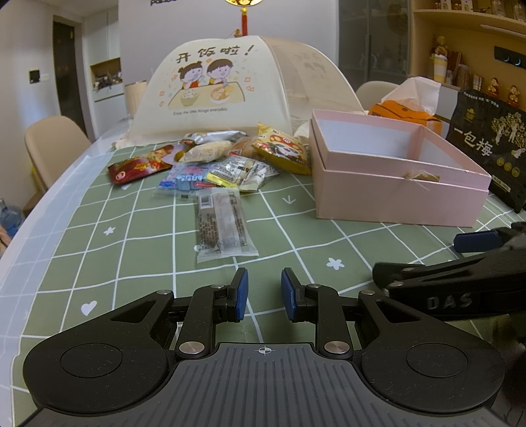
> Can you estimate how wide the yellow snack bag seen at column 274, row 146 actually is?
about 0.072 metres
> Camera-to-yellow snack bag seen at column 274, row 146 range?
about 0.301 metres
> For the log: distance between the red pouch seen at column 135, row 168 and the yellow snack bag seen at column 274, row 146?
about 0.203 metres
